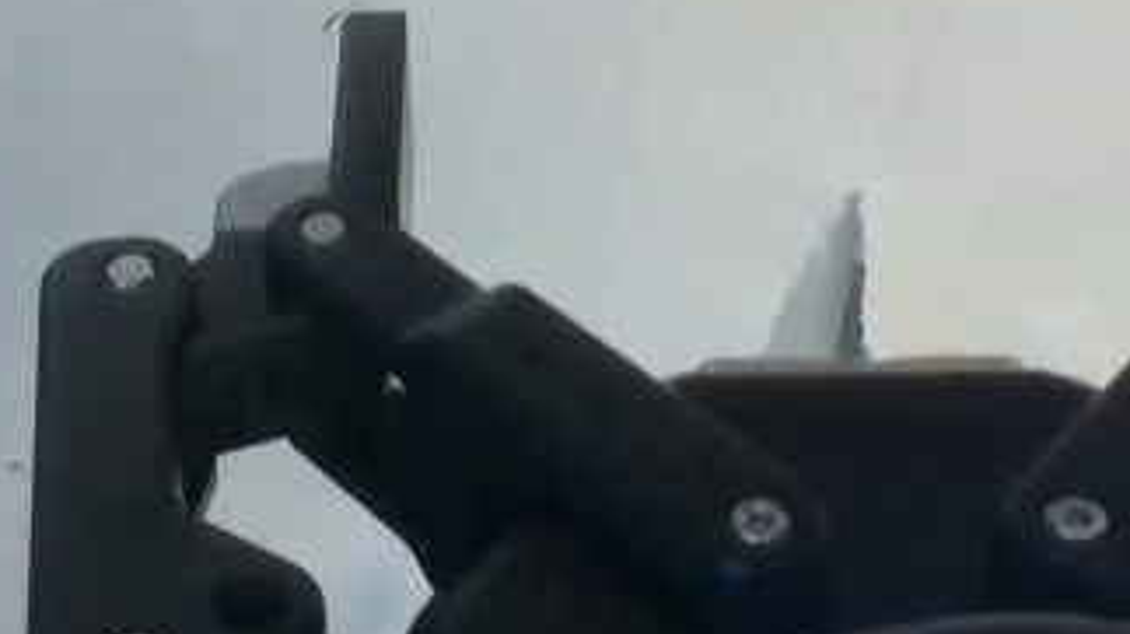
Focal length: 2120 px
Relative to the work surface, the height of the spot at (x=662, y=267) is 0 cm.
